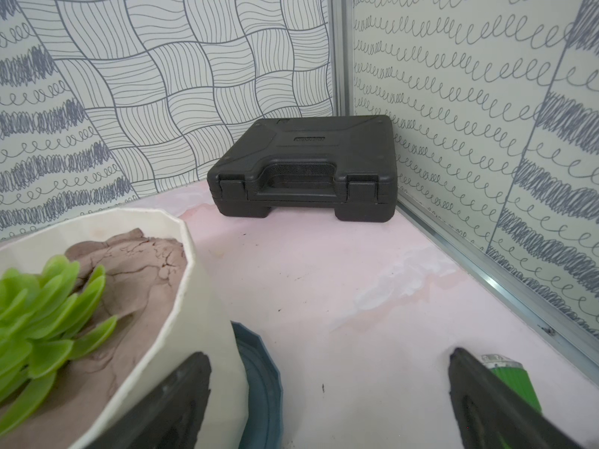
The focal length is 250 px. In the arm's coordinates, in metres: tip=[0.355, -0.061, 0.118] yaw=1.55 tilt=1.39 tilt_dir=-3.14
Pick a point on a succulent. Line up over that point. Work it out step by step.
Succulent: at (27, 311)
Where the gripper would land: (342, 448)
Error right in the picture ≈ -0.103 m
Error up in the picture ≈ 0.006 m
Picture right, in the arm's axes = (cos(yaw), sin(yaw)) = (cos(1.55), sin(1.55)) = (0.021, 1.000)
Picture up, in the arm's axes = (-sin(yaw), cos(yaw)) = (-1.000, 0.021)
Move = error right × picture right + error up × picture up = -0.103 × (0.021, 1.000) + 0.006 × (-1.000, 0.021) = (-0.008, -0.103) m
Target = tip + move = (0.355, -0.061) + (-0.008, -0.103) = (0.347, -0.164) m
Length of the move = √((-0.008)² + (-0.103)²) = 0.103 m
Lined up before the move (within 0.02 m)? 0.103 ≥ 0.02, so no
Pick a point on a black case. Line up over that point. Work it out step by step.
Black case: at (305, 167)
Where the gripper would land: (342, 448)
Error right in the picture ≈ -0.032 m
Error up in the picture ≈ 0.240 m
Picture right, in the arm's axes = (cos(yaw), sin(yaw)) = (cos(1.55), sin(1.55)) = (0.021, 1.000)
Picture up, in the arm's axes = (-sin(yaw), cos(yaw)) = (-1.000, 0.021)
Move = error right × picture right + error up × picture up = -0.032 × (0.021, 1.000) + 0.240 × (-1.000, 0.021) = (-0.241, -0.027) m
Target = tip + move = (0.355, -0.061) + (-0.241, -0.027) = (0.114, -0.088) m
Length of the move = √((-0.241)² + (-0.027)²) = 0.243 m
Lined up before the move (within 0.02 m)? 0.243 ≥ 0.02, so no
